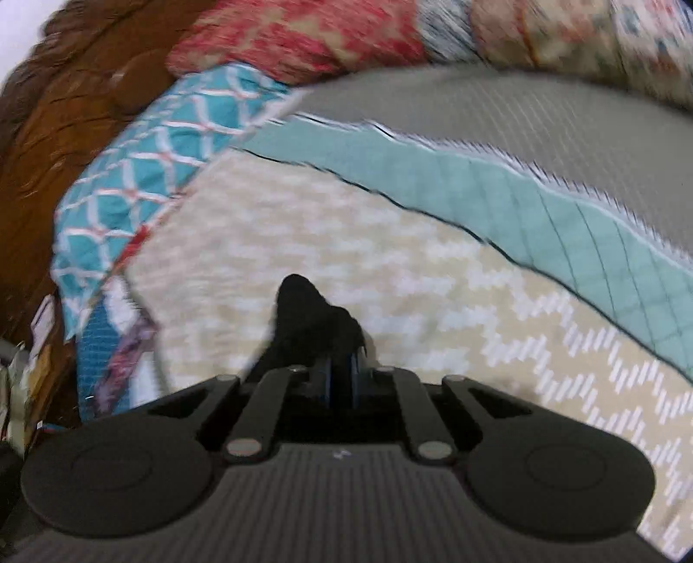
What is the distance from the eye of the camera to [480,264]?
26.2 cm

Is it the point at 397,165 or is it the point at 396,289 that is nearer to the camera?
the point at 396,289

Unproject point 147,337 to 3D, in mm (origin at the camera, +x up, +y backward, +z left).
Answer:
(-86, -395, 274)

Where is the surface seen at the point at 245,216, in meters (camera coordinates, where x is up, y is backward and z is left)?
(0.089, -0.452, 0.139)

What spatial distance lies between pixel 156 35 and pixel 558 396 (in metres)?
1.088

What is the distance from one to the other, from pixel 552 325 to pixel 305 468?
9.11 inches

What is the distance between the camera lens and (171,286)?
1.445 ft

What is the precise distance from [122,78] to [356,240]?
824mm

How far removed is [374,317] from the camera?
0.894ft

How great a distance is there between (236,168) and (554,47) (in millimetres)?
568

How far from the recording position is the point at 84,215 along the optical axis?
0.510 meters

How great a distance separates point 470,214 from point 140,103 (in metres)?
0.871

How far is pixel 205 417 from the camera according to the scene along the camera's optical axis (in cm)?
6.4

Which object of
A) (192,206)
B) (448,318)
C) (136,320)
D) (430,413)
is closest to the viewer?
(430,413)

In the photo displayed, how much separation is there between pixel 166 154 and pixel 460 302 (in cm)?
60.3

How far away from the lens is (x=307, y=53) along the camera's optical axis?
0.554 m

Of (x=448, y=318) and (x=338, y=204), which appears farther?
(x=338, y=204)

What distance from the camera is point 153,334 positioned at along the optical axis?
394 millimetres

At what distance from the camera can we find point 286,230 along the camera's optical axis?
38.7 centimetres

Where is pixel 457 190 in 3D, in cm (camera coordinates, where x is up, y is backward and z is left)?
(9.2, -31.7, -12.4)

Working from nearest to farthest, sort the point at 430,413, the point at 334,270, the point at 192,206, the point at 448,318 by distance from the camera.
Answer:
1. the point at 430,413
2. the point at 448,318
3. the point at 334,270
4. the point at 192,206

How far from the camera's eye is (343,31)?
500 millimetres

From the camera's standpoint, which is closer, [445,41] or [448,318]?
[448,318]
